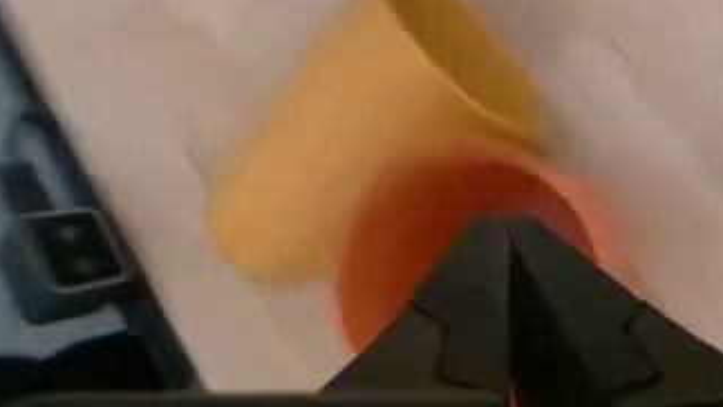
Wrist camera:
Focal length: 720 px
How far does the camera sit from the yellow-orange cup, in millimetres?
Approximately 222 mm.
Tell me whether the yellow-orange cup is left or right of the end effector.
Left.
